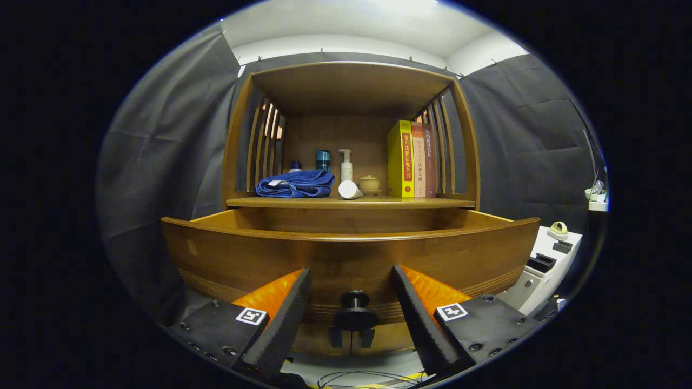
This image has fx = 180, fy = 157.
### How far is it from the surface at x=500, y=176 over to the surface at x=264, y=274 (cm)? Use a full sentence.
The real-world distance between the surface at x=500, y=176 and the surface at x=264, y=274 is approximately 158.7 cm.

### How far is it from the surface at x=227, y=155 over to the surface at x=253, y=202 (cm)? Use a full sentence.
The real-world distance between the surface at x=227, y=155 and the surface at x=253, y=202 is approximately 15.0 cm.

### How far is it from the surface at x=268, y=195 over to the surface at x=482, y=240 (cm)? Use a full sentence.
The real-world distance between the surface at x=268, y=195 and the surface at x=482, y=240 is approximately 49.5 cm.

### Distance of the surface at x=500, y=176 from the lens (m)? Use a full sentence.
The camera sees the surface at x=500, y=176 at a depth of 1.023 m.

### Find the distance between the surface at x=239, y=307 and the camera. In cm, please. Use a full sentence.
The surface at x=239, y=307 lies at roughly 6.8 cm from the camera.

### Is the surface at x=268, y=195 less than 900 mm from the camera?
yes

